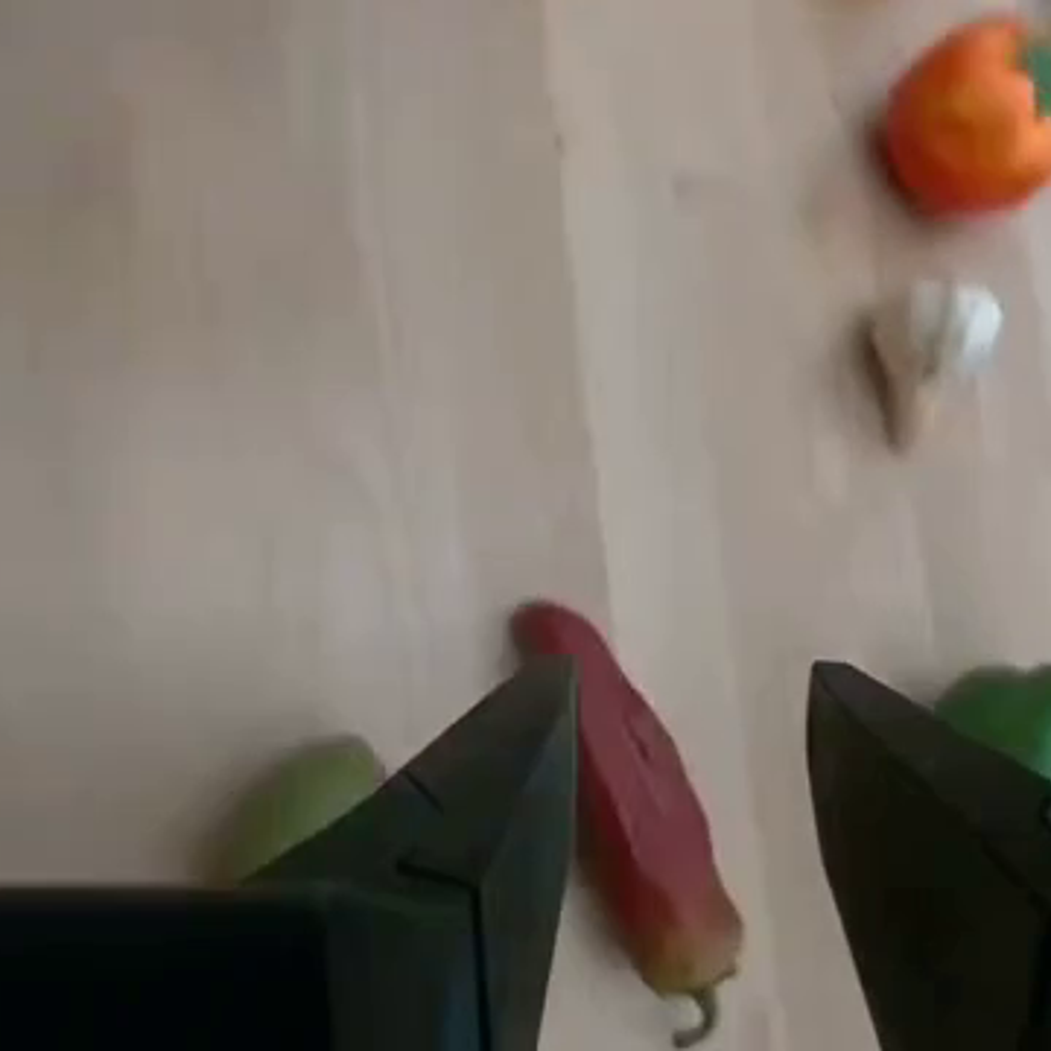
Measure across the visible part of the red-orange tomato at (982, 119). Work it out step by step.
True size ≈ 7.1 cm
Endpoints: (921, 59), (1045, 182)
Size in the image = √((1045 - 921)² + (182 - 59)²) = 175 px
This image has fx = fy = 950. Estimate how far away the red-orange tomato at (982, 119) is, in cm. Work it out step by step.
Depth = focal length × true size / size in the image = 950 × 7.1 / 175 = 38.5 cm
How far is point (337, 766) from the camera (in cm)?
24.7
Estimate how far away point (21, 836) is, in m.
0.239
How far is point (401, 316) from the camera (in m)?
0.309
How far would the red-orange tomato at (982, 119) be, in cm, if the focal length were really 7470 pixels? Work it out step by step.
Depth = focal length × true size / size in the image = 7470 × 7.1 / 175 = 303.1 cm
